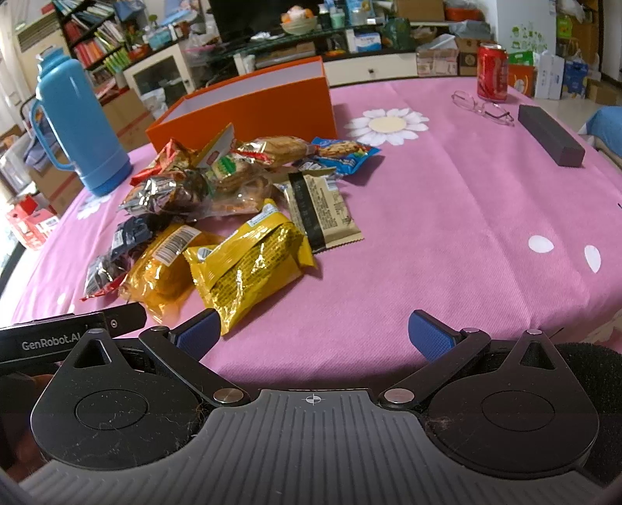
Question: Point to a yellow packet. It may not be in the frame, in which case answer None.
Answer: (248, 263)

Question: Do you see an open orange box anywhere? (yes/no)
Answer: Yes.

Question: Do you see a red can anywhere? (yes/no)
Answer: Yes.

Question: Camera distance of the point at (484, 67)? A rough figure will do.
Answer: About 0.41 m.

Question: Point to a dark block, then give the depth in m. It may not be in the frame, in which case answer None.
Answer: (549, 134), 0.30 m

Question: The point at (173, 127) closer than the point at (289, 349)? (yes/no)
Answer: No.

